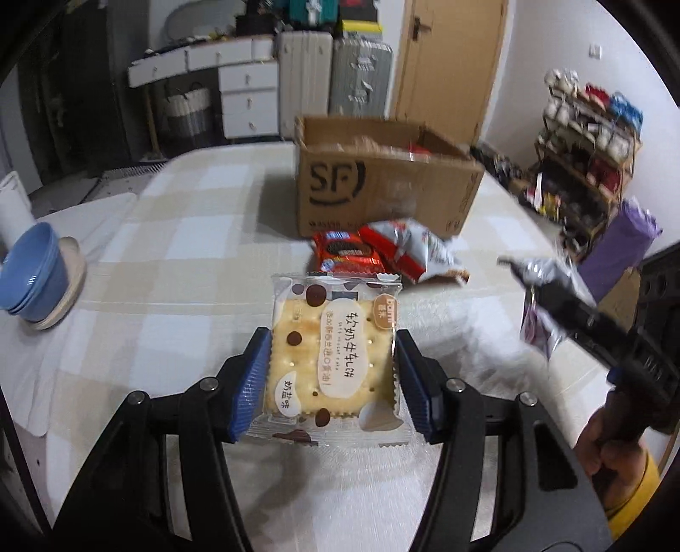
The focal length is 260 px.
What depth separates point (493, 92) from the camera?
2.09 m

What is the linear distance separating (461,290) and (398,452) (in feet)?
0.62

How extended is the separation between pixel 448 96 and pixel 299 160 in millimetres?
2870

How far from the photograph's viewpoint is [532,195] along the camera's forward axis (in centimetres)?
98.7

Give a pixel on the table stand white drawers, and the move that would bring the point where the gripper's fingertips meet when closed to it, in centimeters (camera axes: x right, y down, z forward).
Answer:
(247, 98), offset (-58.5, -116.7, 127.9)

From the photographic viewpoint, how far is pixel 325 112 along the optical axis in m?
1.59

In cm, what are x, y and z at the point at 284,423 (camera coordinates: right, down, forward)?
(-2.0, 6.1, 8.8)

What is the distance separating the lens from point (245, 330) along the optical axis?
0.726ft

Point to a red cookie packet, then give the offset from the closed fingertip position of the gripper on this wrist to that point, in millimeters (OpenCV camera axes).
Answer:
[347,255], offset (11, -47, 116)

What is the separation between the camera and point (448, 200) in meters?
0.27

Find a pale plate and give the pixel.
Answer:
(70,285)

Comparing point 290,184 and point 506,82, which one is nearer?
point 290,184

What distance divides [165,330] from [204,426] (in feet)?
0.67

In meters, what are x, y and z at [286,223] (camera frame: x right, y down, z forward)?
(-0.061, -0.057, 0.327)

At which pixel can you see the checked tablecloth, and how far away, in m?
(170, 272), 0.257 m

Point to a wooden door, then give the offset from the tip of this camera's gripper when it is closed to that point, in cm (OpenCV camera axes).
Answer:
(451, 60), offset (118.3, -215.5, 170.3)

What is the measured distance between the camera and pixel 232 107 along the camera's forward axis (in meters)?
1.44

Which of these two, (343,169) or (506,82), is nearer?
(343,169)

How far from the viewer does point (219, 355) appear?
0.662 ft

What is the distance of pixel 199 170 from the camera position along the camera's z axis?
42.4 cm

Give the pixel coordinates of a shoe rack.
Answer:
(591,145)

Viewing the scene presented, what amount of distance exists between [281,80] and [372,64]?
0.61 metres

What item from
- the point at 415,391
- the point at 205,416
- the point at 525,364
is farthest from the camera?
the point at 525,364
